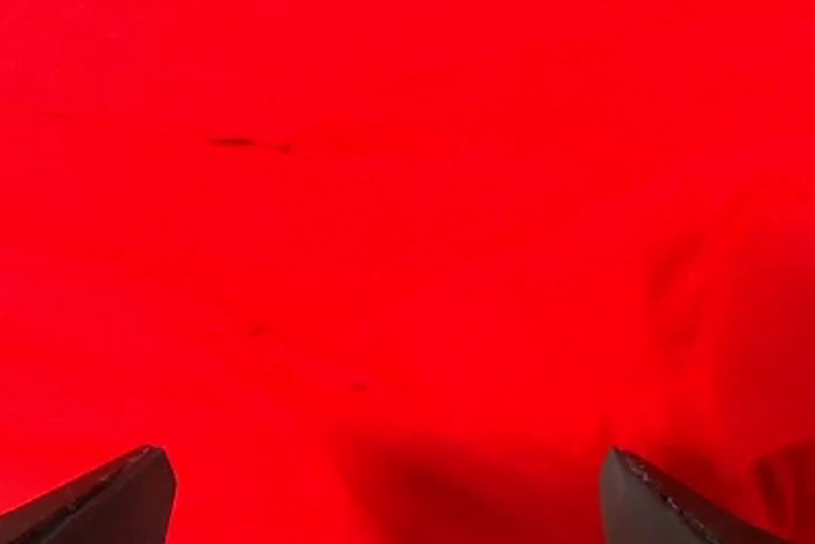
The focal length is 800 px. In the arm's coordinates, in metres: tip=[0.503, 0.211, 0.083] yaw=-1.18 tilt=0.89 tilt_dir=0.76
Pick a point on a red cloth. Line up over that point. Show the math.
Red cloth: pixel (380, 195)
Spot straight below the gripper: (491, 425)
Gap right in the image ≈ -0.030 m
Gap up in the image ≈ 0.059 m
Image right, in the arm's axes = (cos(yaw), sin(yaw)) = (cos(-1.18), sin(-1.18)) = (0.381, -0.925)
Image up, in the arm's axes = (-sin(yaw), cos(yaw)) = (0.925, 0.381)
Move = gap right × image right + gap up × image up = -0.030 × (0.381, -0.925) + 0.059 × (0.925, 0.381) = (0.043, 0.050) m
Goal = tip + move = (0.503, 0.211) + (0.043, 0.050) = (0.546, 0.261) m
Distance to move = √(0.043² + 0.050²) = 0.066 m
Lined up before the move (within 0.02 m)? 0.066 ≥ 0.02, so no
